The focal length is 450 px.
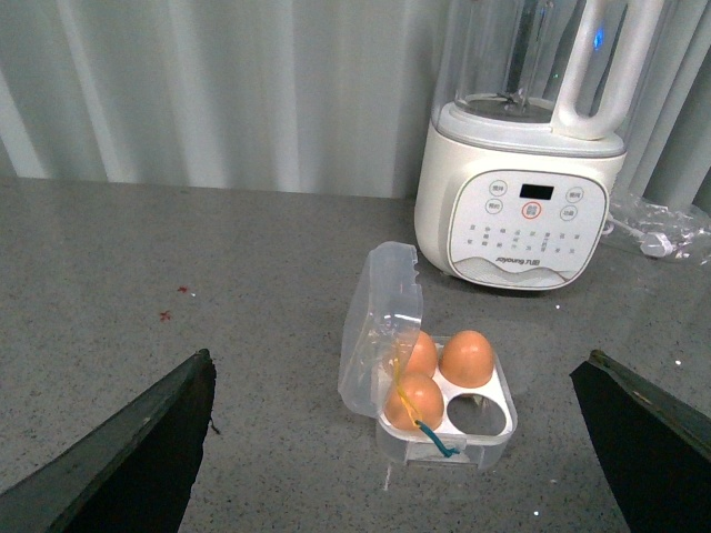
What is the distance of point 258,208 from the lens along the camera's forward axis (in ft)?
2.290

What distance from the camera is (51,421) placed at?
0.337 metres

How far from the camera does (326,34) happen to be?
615 mm

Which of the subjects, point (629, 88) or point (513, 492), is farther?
point (629, 88)

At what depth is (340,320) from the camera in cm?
45.3

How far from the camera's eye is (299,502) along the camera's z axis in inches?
11.49

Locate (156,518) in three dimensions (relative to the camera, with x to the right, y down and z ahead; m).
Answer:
(-0.034, 0.042, 0.076)

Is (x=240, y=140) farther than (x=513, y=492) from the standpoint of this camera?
Yes

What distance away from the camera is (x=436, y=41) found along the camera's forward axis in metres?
0.609

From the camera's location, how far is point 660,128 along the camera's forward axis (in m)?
0.652

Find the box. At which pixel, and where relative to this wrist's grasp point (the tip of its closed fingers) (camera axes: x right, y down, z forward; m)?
(371, 311), offset (0.000, -0.001, 0.136)

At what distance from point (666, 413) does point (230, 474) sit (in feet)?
0.961

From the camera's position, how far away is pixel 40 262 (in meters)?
0.531

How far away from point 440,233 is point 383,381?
0.249 metres

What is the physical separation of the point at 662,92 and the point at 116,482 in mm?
779

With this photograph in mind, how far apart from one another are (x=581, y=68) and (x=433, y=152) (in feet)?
0.530

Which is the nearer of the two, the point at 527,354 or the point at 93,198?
the point at 527,354

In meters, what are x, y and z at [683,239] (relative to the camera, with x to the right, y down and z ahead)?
(0.450, -0.046, 0.601)
